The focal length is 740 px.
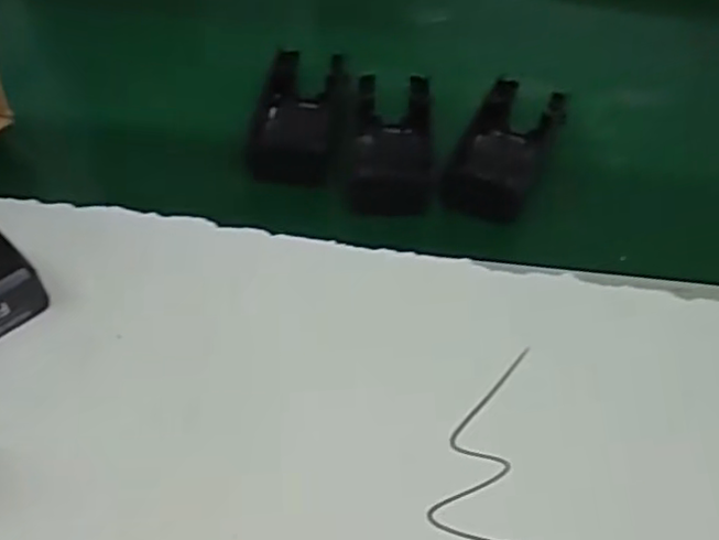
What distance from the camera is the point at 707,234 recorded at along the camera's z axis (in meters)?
0.397

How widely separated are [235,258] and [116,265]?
0.056 metres

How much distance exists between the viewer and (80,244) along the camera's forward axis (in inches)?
13.56

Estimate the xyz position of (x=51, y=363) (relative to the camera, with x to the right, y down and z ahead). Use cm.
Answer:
(-13.1, 4.0, 30.9)

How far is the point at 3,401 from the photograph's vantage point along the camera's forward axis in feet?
0.970

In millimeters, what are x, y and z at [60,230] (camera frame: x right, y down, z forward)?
(-142, -19, 348)

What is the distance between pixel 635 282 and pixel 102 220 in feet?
0.830

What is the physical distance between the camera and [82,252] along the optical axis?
34.2 cm

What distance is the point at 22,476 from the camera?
0.280 metres

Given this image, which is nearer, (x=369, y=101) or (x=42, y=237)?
(x=42, y=237)

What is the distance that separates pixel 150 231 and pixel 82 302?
0.156 feet

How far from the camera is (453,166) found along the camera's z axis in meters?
0.406

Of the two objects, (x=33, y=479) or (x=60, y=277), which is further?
(x=60, y=277)

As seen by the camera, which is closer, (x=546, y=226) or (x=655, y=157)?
(x=546, y=226)

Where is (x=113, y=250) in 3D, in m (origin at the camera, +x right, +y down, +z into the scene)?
(-0.116, -0.009, 0.345)

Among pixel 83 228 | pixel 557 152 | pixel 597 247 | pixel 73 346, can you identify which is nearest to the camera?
pixel 73 346

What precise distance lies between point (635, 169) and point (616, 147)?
0.023 m

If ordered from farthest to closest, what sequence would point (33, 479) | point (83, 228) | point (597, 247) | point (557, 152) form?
1. point (557, 152)
2. point (597, 247)
3. point (83, 228)
4. point (33, 479)

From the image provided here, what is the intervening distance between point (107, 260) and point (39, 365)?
5.9cm

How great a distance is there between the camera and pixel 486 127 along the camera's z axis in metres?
0.447

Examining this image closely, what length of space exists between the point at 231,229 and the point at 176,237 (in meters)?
0.026

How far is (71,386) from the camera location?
30.4 centimetres

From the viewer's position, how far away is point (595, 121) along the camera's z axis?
46.7cm
